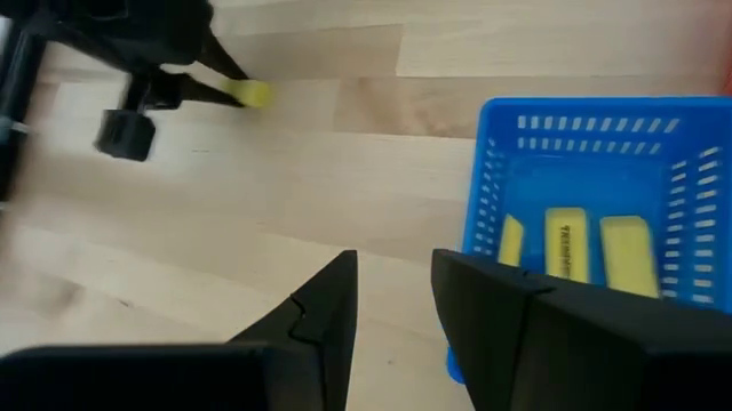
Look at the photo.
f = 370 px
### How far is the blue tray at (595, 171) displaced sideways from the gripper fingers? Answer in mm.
Roughly 131 mm right.

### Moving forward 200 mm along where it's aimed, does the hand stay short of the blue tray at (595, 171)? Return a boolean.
False

